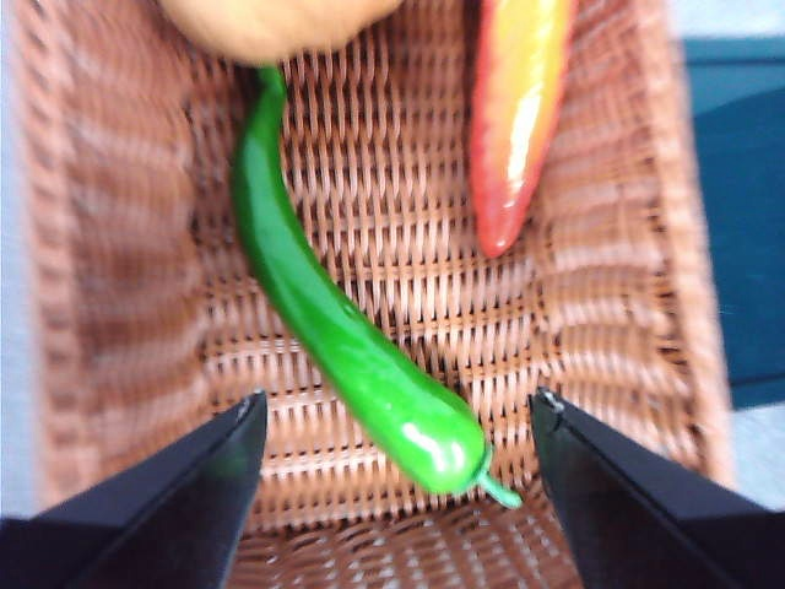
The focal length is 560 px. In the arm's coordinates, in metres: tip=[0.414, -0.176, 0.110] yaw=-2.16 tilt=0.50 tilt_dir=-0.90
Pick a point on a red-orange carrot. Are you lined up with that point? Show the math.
Red-orange carrot: pixel (515, 112)
Spot straight below the gripper: (377, 395)
Error right in the picture ≈ 0.053 m
Error up in the picture ≈ 0.102 m
Picture right, in the arm's axes = (cos(yaw), sin(yaw)) = (cos(-2.16), sin(-2.16)) = (-0.556, -0.831)
Picture up, in the arm's axes = (-sin(yaw), cos(yaw)) = (0.831, -0.556)
Move = error right · picture right + error up · picture up = 0.053 · (-0.556, -0.831) + 0.102 · (0.831, -0.556) = (0.055, -0.101) m
Goal = tip + move = (0.414, -0.176) + (0.055, -0.101) = (0.469, -0.277) m
Length of the move = √(0.055² + (-0.101)²) = 0.115 m
Lined up (within 0.02 m)? 0.115 ≥ 0.02, so no
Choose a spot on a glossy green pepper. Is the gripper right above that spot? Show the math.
Glossy green pepper: pixel (330, 331)
Spot straight below the gripper: (377, 395)
Error right in the picture ≈ -0.015 m
Error up in the picture ≈ 0.020 m
Picture right, in the arm's axes = (cos(yaw), sin(yaw)) = (cos(-2.16), sin(-2.16)) = (-0.556, -0.831)
Picture up, in the arm's axes = (-sin(yaw), cos(yaw)) = (0.831, -0.556)
Move = error right · picture right + error up · picture up = -0.015 · (-0.556, -0.831) + 0.020 · (0.831, -0.556) = (0.025, 0.001) m
Goal = tip + move = (0.414, -0.176) + (0.025, 0.001) = (0.439, -0.175) m
Length of the move = √(0.025² + 0.001²) = 0.025 m
Lined up (within 0.02 m)? 0.025 ≥ 0.02, so no
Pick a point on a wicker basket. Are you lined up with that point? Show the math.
Wicker basket: pixel (589, 307)
Spot straight below the gripper: (377, 395)
Error right in the picture ≈ 0.085 m
Error up in the picture ≈ 0.031 m
Picture right, in the arm's axes = (cos(yaw), sin(yaw)) = (cos(-2.16), sin(-2.16)) = (-0.556, -0.831)
Picture up, in the arm's axes = (-sin(yaw), cos(yaw)) = (0.831, -0.556)
Move = error right · picture right + error up · picture up = 0.085 · (-0.556, -0.831) + 0.031 · (0.831, -0.556) = (-0.021, -0.088) m
Goal = tip + move = (0.414, -0.176) + (-0.021, -0.088) = (0.393, -0.264) m
Length of the move = √((-0.021)² + (-0.088)²) = 0.090 m
Lined up (within 0.02 m)? 0.090 ≥ 0.02, so no
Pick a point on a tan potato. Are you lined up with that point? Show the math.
Tan potato: pixel (269, 19)
Spot straight below the gripper: (377, 395)
Error right in the picture ≈ -0.035 m
Error up in the picture ≈ 0.122 m
Picture right, in the arm's axes = (cos(yaw), sin(yaw)) = (cos(-2.16), sin(-2.16)) = (-0.556, -0.831)
Picture up, in the arm's axes = (-sin(yaw), cos(yaw)) = (0.831, -0.556)
Move = error right · picture right + error up · picture up = -0.035 · (-0.556, -0.831) + 0.122 · (0.831, -0.556) = (0.121, -0.039) m
Goal = tip + move = (0.414, -0.176) + (0.121, -0.039) = (0.535, -0.215) m
Length of the move = √(0.121² + (-0.039)²) = 0.127 m
Lined up (within 0.02 m)? 0.127 ≥ 0.02, so no
